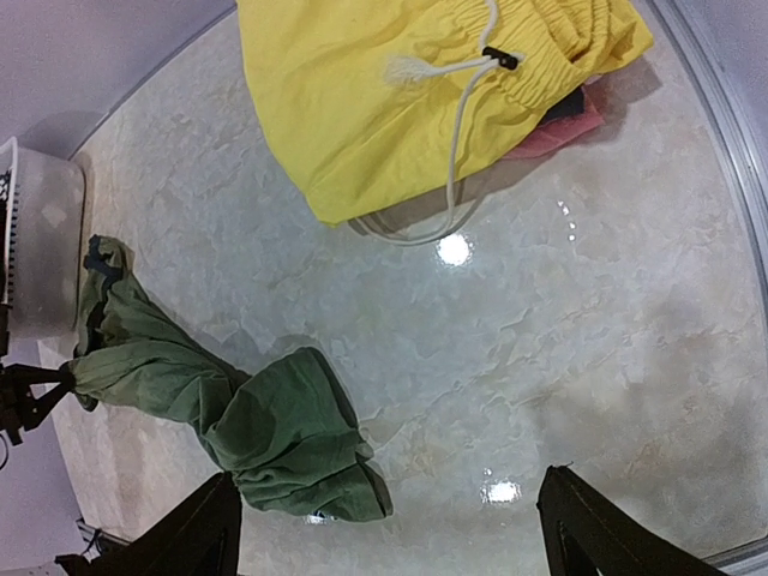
EE-frame delta to the white drawstring at (406,69) = right by 1.2 centimeters, then up by 11.3 centimeters, then forward by 19.8 centimeters
lateral gap from the gripper to the yellow garment at (361,143) = left by 1.6 centimeters
remaining stroke from the gripper tips to the yellow garment at (361,143) = 21.6 centimeters
